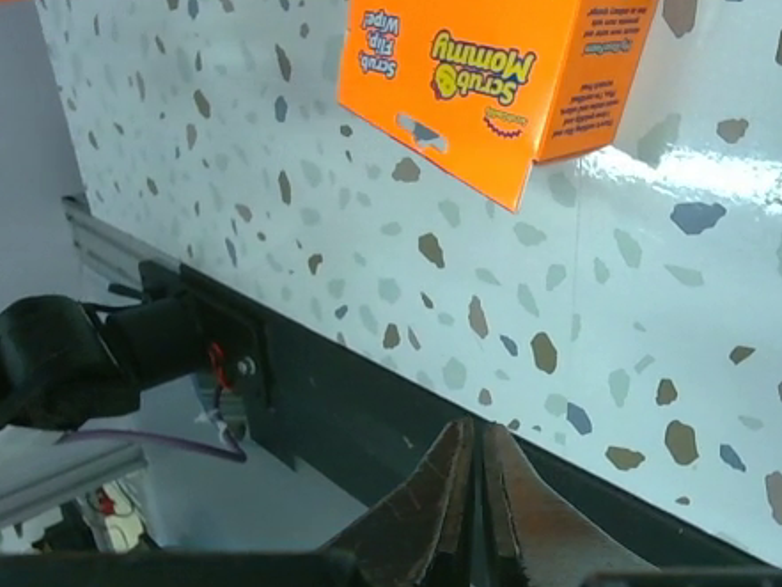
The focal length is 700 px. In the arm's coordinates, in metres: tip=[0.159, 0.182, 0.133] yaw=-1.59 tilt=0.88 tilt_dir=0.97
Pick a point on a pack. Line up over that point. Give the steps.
Pack: pixel (504, 23)
Where the gripper would land: (747, 293)
Offset right in the image: about -0.069 m
Offset up in the image: about 0.081 m
Image right, in the arm's axes = (cos(yaw), sin(yaw)) = (cos(-1.59), sin(-1.59)) = (-0.019, -1.000)
Image up, in the arm's axes = (-sin(yaw), cos(yaw)) = (1.000, -0.019)
Move = offset right * image right + offset up * image up = -0.069 * (-0.019, -1.000) + 0.081 * (1.000, -0.019) = (0.082, 0.067) m
Goal = tip + move = (0.159, 0.182) + (0.082, 0.067) = (0.241, 0.249) m
Length of the move = sqrt(0.082^2 + 0.067^2) = 0.106 m
Lined up before the move (within 0.02 m)? 0.106 >= 0.02, so no
